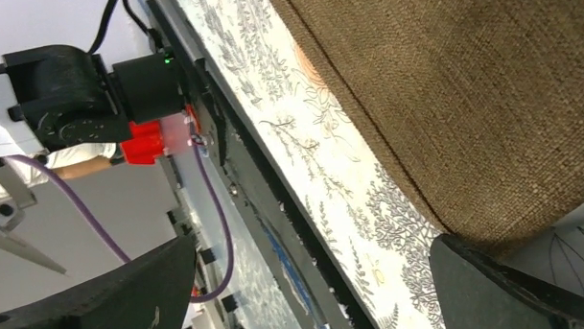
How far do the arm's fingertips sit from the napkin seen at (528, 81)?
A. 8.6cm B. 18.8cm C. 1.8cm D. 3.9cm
A.
